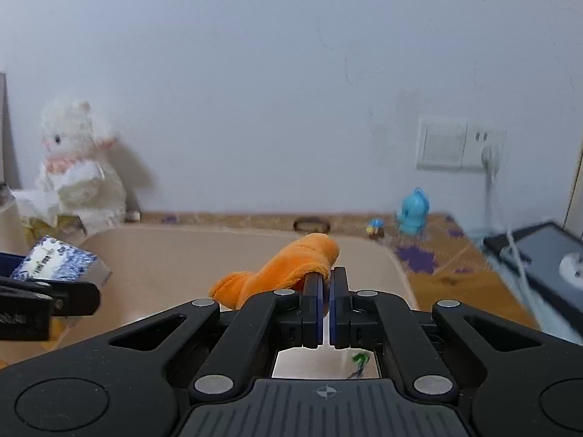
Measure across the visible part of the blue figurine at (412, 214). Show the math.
True size ≈ 7.7 cm
Endpoints: (405, 234), (422, 191)
Apparent size = sqrt((422 - 405)^2 + (234 - 191)^2) = 46 px
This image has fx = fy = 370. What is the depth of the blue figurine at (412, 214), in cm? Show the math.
Depth = focal length * true size / apparent size = 370 * 7.7 / 46 = 61.9 cm
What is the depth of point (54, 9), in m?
0.467
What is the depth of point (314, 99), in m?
0.593
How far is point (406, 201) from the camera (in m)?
0.600
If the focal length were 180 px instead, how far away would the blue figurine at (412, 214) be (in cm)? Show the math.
Depth = focal length * true size / apparent size = 180 * 7.7 / 46 = 30.1 cm
